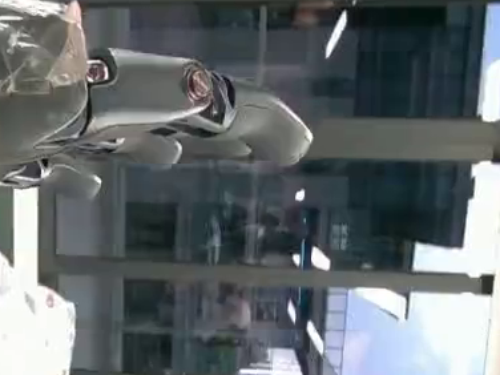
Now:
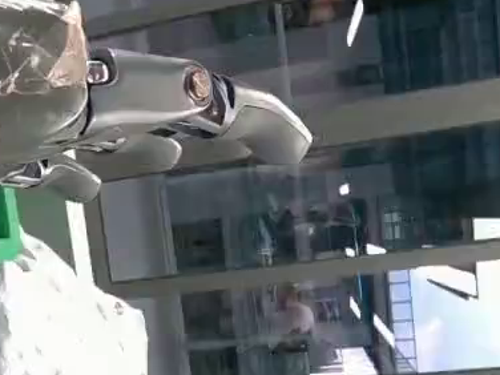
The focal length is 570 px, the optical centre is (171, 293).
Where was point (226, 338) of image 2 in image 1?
[163, 325]
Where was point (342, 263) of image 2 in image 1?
[285, 274]
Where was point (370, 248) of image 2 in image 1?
[315, 257]
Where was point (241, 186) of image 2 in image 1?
[200, 177]
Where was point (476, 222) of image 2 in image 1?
[417, 247]
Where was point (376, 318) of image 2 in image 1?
[311, 325]
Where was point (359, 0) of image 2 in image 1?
[344, 13]
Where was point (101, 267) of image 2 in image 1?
[47, 238]
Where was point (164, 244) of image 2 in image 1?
[115, 225]
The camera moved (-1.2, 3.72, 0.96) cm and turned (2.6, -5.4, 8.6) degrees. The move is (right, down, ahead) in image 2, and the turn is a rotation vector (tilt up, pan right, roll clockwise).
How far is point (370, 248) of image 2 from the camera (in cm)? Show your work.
Same point in image 1: (315, 257)
Lens distortion: small
With the camera's turn undone = (315, 257) rotated by (-2.6, 5.4, -8.6) degrees = (368, 256)
Shift in y = 256 - 248 = 8 px, too small to triangulate
Depth: about 180.2 cm
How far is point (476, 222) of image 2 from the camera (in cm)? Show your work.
Same point in image 1: (417, 247)
Lens distortion: small
With the camera's turn undone = (417, 247) rotated by (-2.6, 5.4, -8.6) degrees = (474, 229)
Shift in y = 229 - 222 = 7 px, too small to triangulate
Depth: about 170.8 cm
